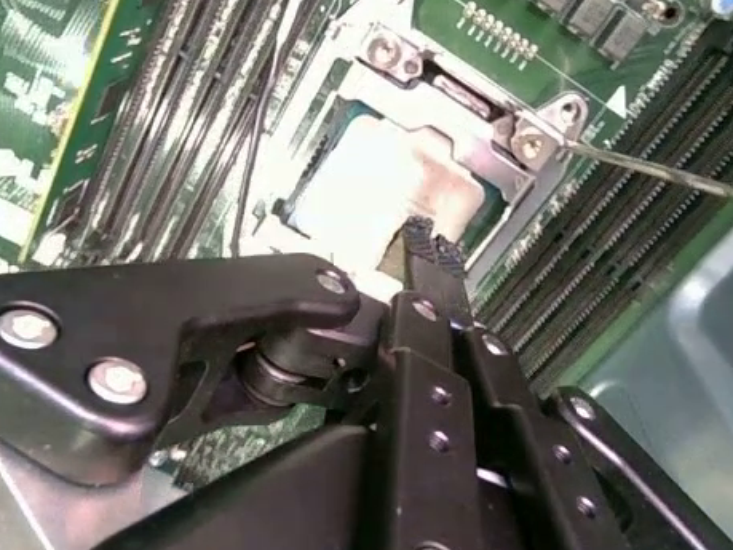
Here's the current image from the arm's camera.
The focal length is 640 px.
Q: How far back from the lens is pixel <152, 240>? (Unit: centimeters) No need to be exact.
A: 19 cm
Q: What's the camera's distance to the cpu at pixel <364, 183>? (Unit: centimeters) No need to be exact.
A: 18 cm
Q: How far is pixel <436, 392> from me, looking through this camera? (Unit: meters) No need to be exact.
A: 0.09 m
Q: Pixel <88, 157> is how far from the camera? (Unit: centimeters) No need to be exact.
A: 17 cm
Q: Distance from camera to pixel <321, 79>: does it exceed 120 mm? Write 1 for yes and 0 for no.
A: 1
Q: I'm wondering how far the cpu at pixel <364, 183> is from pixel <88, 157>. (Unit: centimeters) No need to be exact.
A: 7 cm
